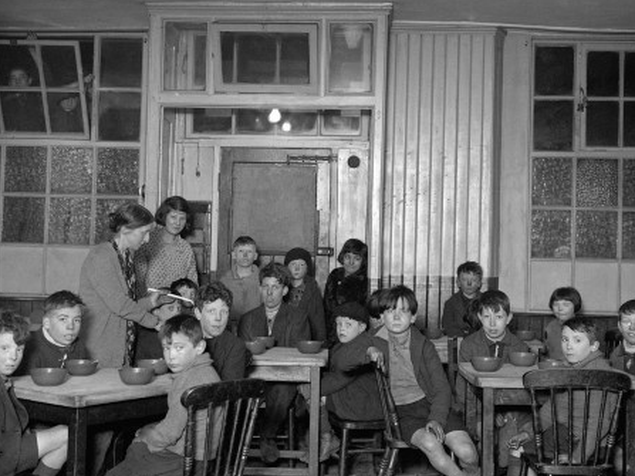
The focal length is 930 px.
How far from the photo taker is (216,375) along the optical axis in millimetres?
4081

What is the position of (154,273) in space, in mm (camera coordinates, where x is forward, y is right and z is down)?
(6910, -1211, 264)

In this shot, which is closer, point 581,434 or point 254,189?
point 581,434

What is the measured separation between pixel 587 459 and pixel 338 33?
14.2ft

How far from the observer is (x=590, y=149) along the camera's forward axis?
26.0 ft

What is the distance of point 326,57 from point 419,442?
147 inches

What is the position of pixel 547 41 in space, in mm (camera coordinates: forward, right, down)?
(7966, 1951, -1661)

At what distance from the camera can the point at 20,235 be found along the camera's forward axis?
8187mm

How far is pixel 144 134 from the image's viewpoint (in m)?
7.93

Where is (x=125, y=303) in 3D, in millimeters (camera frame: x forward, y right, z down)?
(5125, -1055, 360)

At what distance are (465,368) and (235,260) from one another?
250 cm

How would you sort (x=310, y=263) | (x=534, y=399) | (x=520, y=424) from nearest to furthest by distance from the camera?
(x=534, y=399), (x=520, y=424), (x=310, y=263)

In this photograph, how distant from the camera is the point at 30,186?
8192 millimetres

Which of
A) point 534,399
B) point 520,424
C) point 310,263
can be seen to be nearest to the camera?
point 534,399

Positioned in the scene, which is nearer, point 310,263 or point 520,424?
point 520,424

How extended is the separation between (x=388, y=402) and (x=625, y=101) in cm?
429

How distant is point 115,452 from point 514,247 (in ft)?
13.9

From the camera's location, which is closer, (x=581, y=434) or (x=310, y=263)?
(x=581, y=434)

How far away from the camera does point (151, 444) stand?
3928mm

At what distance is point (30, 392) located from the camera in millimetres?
3925

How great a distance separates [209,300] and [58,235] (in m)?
3.74

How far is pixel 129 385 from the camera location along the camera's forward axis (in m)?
4.11

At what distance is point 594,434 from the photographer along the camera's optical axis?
4.38 m
